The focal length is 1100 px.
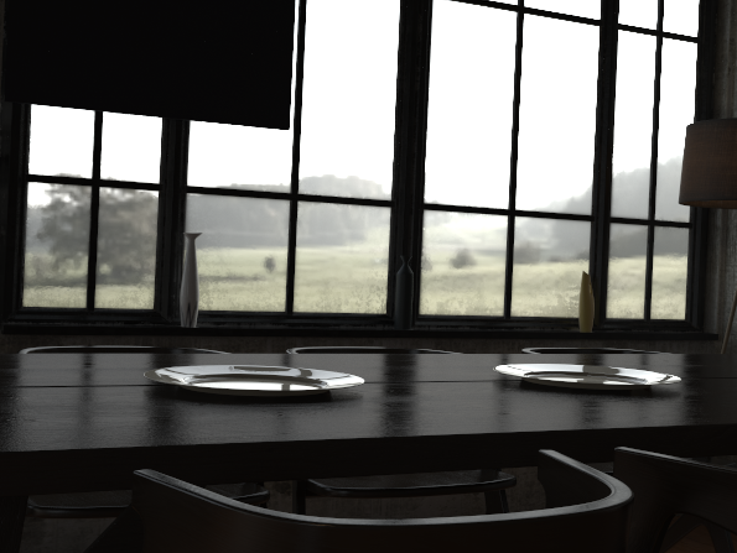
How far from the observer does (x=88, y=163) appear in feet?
15.2

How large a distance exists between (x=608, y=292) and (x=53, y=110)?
2.99 metres

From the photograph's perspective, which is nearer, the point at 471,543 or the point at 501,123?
the point at 471,543

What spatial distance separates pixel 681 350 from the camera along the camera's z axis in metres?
5.94

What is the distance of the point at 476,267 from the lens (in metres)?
5.47

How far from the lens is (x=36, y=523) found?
14.7 ft

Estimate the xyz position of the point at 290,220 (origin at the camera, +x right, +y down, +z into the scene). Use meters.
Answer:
(-0.36, -0.25, 5.02)

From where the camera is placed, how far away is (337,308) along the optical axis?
16.9 ft

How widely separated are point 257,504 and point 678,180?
143 inches

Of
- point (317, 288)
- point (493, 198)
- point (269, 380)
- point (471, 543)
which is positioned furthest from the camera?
point (493, 198)

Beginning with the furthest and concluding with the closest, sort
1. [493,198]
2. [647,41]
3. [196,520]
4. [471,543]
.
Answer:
[647,41] → [493,198] → [196,520] → [471,543]

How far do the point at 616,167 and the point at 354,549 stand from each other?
475 cm

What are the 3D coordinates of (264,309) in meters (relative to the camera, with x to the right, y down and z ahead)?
(-0.47, 0.15, 4.99)

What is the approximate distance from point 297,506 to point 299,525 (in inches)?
87.5

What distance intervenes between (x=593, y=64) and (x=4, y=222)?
3.09m

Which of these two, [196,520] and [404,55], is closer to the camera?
[196,520]

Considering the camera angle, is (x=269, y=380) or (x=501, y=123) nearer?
(x=269, y=380)

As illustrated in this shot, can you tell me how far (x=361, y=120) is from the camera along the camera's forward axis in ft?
17.0

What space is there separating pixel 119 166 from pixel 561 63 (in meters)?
2.37

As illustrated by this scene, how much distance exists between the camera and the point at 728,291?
6.03 metres

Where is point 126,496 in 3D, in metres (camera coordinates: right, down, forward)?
(-0.70, 0.64, 3.23)

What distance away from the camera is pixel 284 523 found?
1.39 m

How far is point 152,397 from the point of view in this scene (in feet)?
7.84
